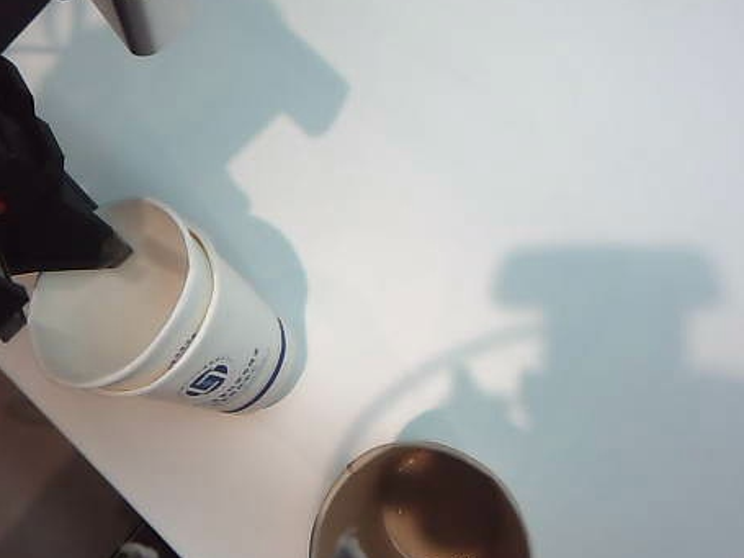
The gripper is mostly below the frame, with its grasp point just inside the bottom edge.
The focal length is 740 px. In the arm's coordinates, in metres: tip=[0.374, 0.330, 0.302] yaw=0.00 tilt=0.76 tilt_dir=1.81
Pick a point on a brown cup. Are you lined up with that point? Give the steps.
Brown cup: pixel (430, 544)
Where the gripper would land if lowered vertically: (426, 448)
Gap right in the picture ≈ 0.001 m
Gap up in the picture ≈ -0.041 m
Picture right, in the arm's axes = (cos(yaw), sin(yaw)) = (cos(0.00), sin(0.00)) = (1.000, 0.000)
Picture up, in the arm's axes = (-sin(yaw), cos(yaw)) = (0.000, 1.000)
Move = gap right × picture right + gap up × picture up = 0.001 × (1.000, 0.000) + (-0.041) × (0.000, 1.000) = (0.001, -0.041) m
Target = tip + move = (0.374, 0.330) + (0.001, -0.041) = (0.375, 0.289) m
Length of the move = √(0.001² + (-0.041)²) = 0.041 m
Lined up (within 0.02 m)? 0.041 ≥ 0.02, so no
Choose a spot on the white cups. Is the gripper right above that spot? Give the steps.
White cups: pixel (201, 339)
Where the gripper would land if lowered vertically: (426, 448)
Gap right in the picture ≈ -0.070 m
Gap up in the picture ≈ 0.040 m
Picture right, in the arm's axes = (cos(yaw), sin(yaw)) = (cos(0.00), sin(0.00)) = (1.000, 0.000)
Picture up, in the arm's axes = (-sin(yaw), cos(yaw)) = (0.000, 1.000)
Move = gap right × picture right + gap up × picture up = -0.070 × (1.000, 0.000) + 0.040 × (0.000, 1.000) = (-0.070, 0.040) m
Target = tip + move = (0.374, 0.330) + (-0.070, 0.040) = (0.304, 0.370) m
Length of the move = √((-0.070)² + 0.040²) = 0.081 m
Lined up (within 0.02 m)? 0.081 ≥ 0.02, so no
